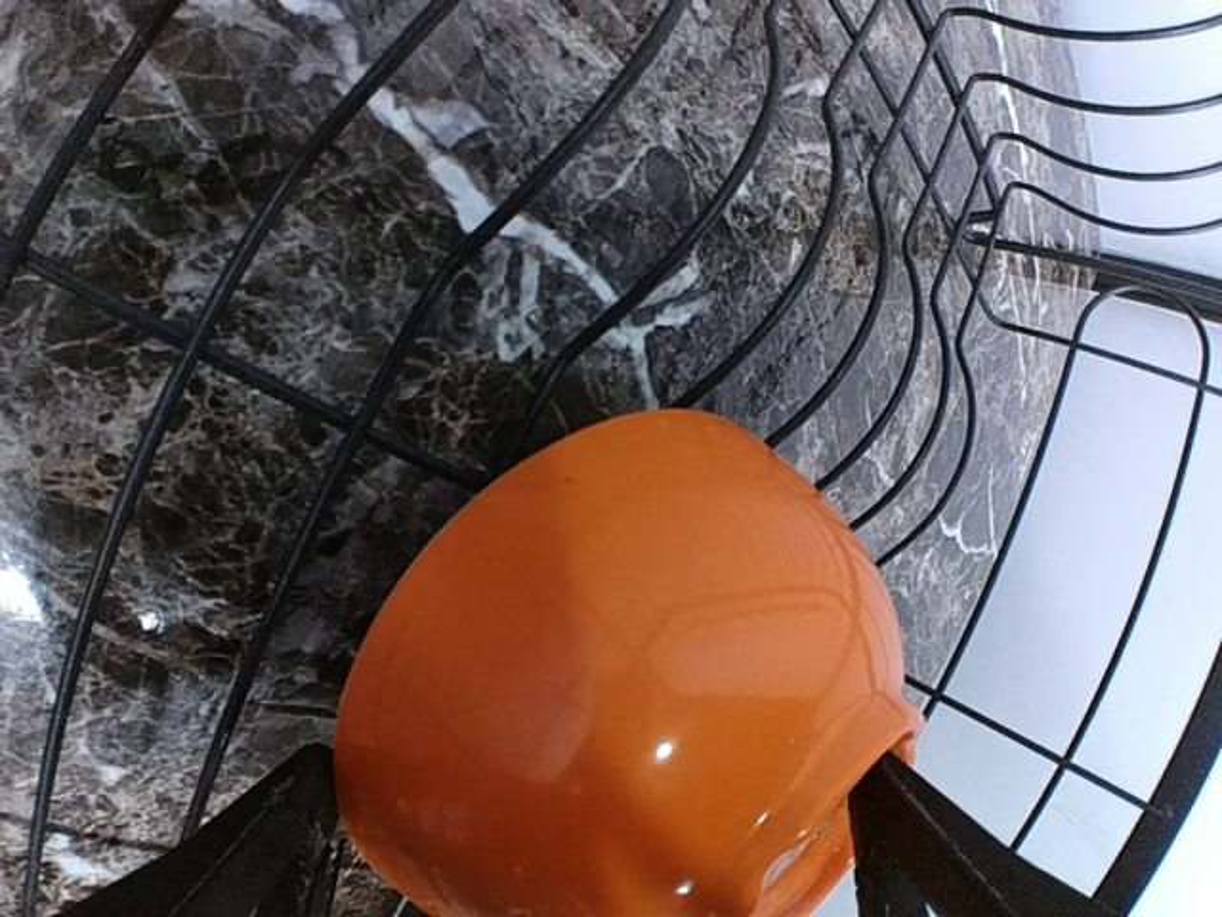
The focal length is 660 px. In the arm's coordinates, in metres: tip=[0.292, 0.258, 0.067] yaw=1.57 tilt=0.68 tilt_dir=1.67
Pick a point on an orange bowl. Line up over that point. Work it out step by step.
Orange bowl: at (625, 692)
Where the gripper would land: (595, 792)
Gap right in the picture ≈ -0.001 m
Gap up in the picture ≈ 0.027 m
Picture right, in the arm's axes = (cos(yaw), sin(yaw)) = (cos(1.57), sin(1.57)) = (0.001, 1.000)
Picture up, in the arm's axes = (-sin(yaw), cos(yaw)) = (-1.000, 0.001)
Move = gap right · picture right + gap up · picture up = -0.001 · (0.001, 1.000) + 0.027 · (-1.000, 0.001) = (-0.027, -0.001) m
Goal = tip + move = (0.292, 0.258) + (-0.027, -0.001) = (0.265, 0.257) m
Length of the move = √((-0.027)² + (-0.001)²) = 0.027 m
Lined up to begin with (within 0.02 m)? 0.027 ≥ 0.02, so no
